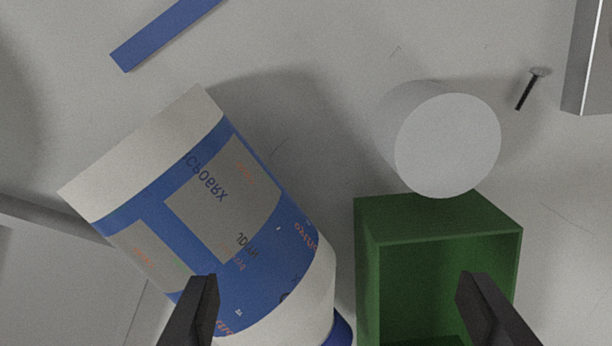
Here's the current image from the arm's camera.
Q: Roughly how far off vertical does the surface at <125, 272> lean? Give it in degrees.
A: 90
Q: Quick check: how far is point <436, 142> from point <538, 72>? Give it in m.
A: 0.070
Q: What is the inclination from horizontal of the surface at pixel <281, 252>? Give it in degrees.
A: 45
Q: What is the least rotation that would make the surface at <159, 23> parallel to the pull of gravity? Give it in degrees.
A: 90
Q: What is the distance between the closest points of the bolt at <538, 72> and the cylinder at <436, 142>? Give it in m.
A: 0.026
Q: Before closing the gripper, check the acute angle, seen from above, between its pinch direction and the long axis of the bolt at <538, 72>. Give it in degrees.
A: 68
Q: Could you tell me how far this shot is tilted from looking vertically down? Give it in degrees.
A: 21
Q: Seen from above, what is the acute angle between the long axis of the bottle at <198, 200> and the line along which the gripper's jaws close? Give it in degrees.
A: 55
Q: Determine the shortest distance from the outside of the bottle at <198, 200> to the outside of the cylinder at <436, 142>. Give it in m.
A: 0.041
